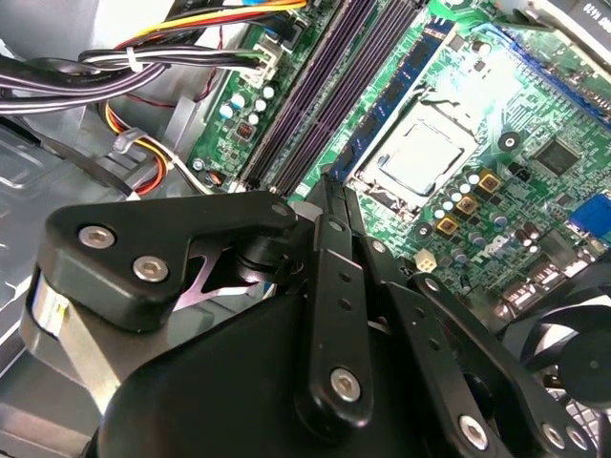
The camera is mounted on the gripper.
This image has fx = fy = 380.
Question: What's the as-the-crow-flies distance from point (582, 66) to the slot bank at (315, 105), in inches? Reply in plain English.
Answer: The segment joining point (582, 66) and the slot bank at (315, 105) has a length of 4.9 in.

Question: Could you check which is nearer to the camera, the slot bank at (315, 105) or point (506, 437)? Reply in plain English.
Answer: Looking at the slot bank at (315, 105) and point (506, 437), what sits nearer the lens is point (506, 437).

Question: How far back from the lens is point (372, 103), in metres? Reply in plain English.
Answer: Point (372, 103) has a depth from the camera of 0.214 m.

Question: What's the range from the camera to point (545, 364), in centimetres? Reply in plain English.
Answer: The distance between the lens and point (545, 364) is 20.0 cm.

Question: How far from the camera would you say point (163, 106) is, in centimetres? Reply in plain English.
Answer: Point (163, 106) lies at roughly 23.9 cm from the camera.

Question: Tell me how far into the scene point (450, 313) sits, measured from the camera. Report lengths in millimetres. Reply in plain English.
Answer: Measured from the camera, point (450, 313) is 108 mm away.

